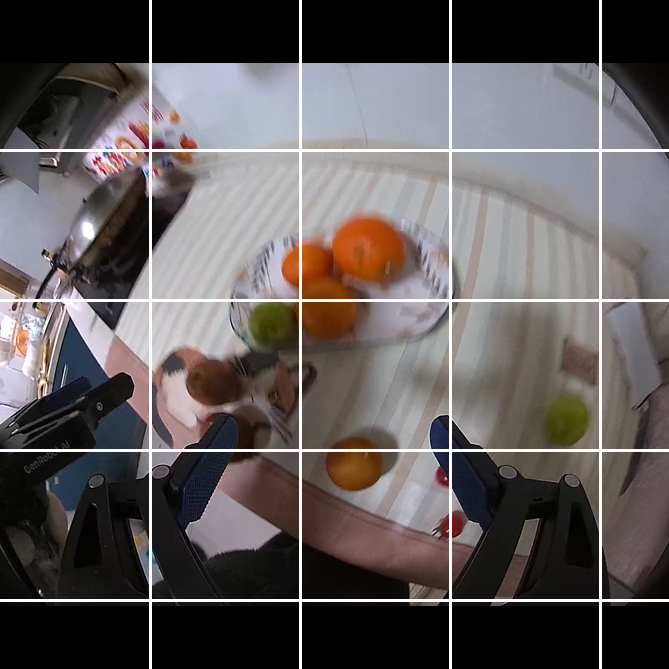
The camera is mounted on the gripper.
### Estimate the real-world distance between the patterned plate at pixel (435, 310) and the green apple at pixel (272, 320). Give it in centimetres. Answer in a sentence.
It comes to 17.1 cm.

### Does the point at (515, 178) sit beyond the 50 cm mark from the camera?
no

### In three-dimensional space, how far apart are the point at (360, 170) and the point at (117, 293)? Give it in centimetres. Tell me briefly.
Close to 63.0 cm.

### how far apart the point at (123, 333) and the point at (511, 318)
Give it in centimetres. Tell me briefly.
Around 69.0 cm, point to point.

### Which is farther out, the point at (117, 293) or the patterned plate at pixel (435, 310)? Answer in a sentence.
That would be the point at (117, 293).

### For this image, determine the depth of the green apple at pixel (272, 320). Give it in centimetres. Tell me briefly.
Estimated at 25.9 cm.

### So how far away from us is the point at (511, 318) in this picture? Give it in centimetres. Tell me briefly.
Around 25.1 cm.

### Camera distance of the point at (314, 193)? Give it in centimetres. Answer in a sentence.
The camera is 37.9 cm from the point at (314, 193).

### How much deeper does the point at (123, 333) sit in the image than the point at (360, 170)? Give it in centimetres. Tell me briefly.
Close to 5.8 cm.

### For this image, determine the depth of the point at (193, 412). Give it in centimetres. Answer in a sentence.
I'd estimate 32.5 cm.

